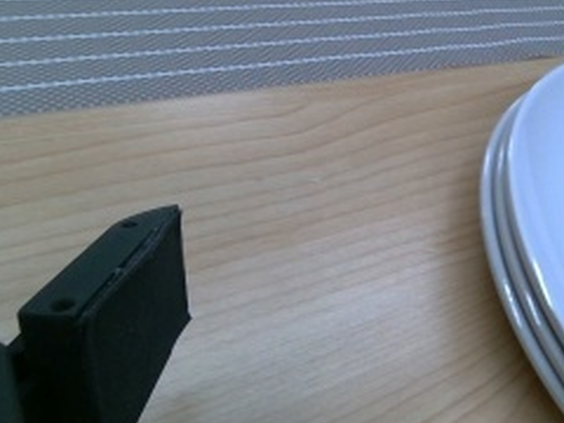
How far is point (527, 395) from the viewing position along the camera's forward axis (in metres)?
0.144

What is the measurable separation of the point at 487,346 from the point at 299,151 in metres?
0.091

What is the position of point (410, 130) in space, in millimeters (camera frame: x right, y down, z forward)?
(51, -32, 199)

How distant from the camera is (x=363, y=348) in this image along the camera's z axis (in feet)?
0.478

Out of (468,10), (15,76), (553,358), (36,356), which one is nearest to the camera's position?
(36,356)

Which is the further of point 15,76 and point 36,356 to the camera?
point 15,76

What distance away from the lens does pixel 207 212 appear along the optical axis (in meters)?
0.165

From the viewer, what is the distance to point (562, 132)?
18.5 centimetres

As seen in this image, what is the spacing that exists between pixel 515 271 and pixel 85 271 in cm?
11.4

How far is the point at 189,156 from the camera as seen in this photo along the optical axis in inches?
6.95

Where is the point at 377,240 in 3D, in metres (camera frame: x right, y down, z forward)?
(0.032, 0.010, 0.168)

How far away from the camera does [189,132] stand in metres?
0.182

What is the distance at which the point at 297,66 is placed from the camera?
0.210m

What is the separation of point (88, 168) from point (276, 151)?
2.42 inches

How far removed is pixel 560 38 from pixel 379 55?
111mm

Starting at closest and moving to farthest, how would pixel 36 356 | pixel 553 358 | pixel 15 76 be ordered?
pixel 36 356
pixel 553 358
pixel 15 76

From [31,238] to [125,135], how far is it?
46mm

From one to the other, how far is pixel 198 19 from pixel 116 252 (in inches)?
6.37

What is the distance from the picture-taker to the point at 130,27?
0.685ft

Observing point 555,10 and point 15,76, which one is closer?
point 15,76

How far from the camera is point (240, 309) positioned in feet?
0.487

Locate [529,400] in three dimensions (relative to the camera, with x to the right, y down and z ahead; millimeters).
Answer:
(73, 56, 143)

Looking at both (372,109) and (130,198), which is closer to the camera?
(130,198)
